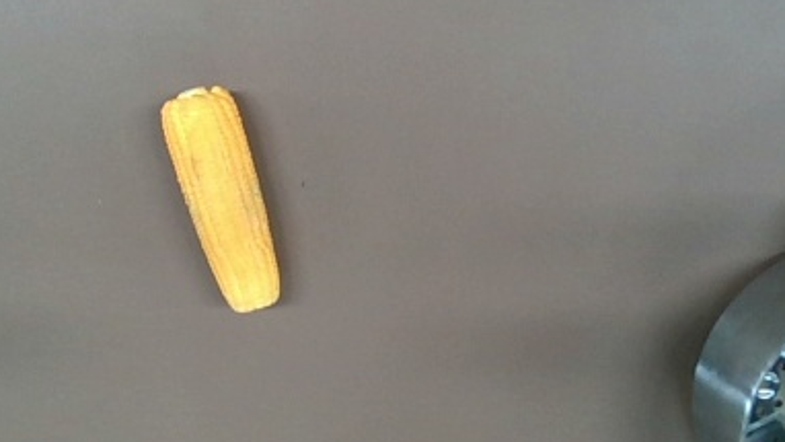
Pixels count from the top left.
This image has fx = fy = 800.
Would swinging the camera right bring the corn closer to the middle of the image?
No

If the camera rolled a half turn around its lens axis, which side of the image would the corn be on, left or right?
Right

